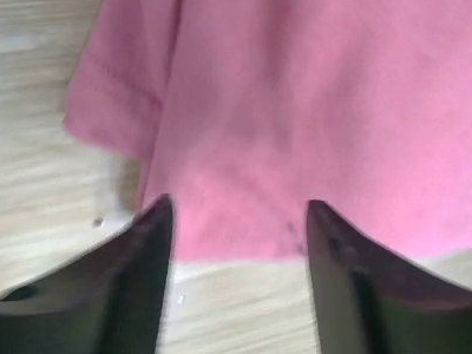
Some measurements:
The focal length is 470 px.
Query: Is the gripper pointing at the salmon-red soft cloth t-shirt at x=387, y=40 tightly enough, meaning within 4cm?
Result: No.
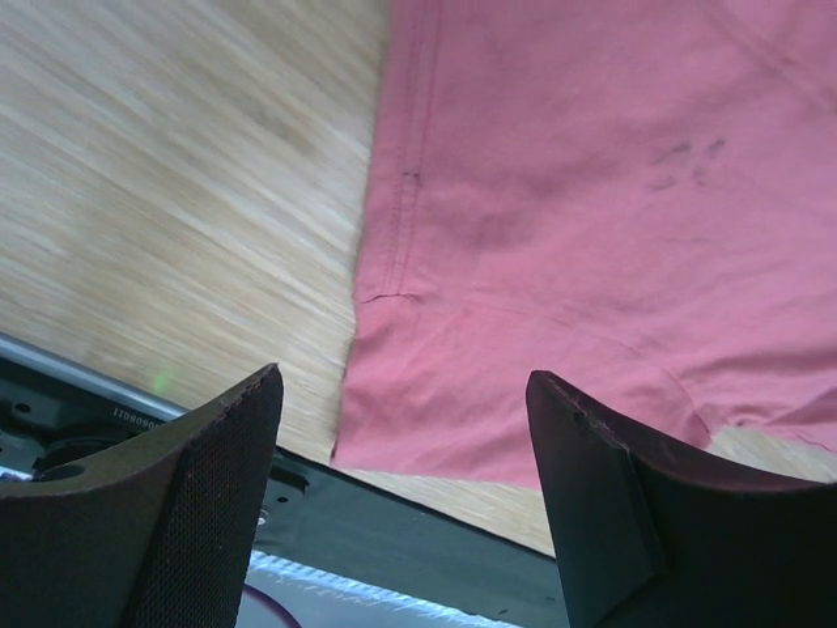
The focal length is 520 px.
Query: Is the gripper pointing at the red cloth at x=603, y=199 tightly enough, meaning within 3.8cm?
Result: No.
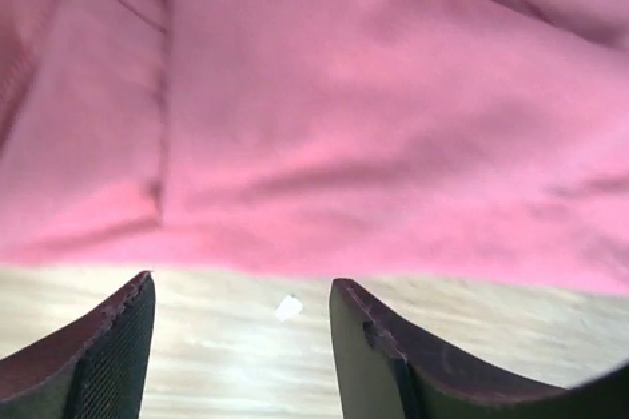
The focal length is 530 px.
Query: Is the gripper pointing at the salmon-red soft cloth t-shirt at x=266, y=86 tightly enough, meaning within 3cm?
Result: Yes.
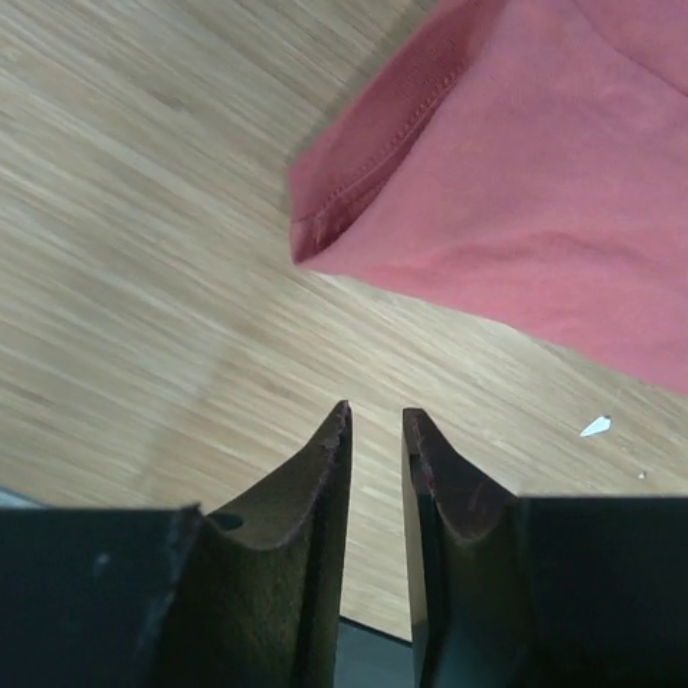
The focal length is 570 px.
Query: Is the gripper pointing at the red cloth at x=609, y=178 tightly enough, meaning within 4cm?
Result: No.
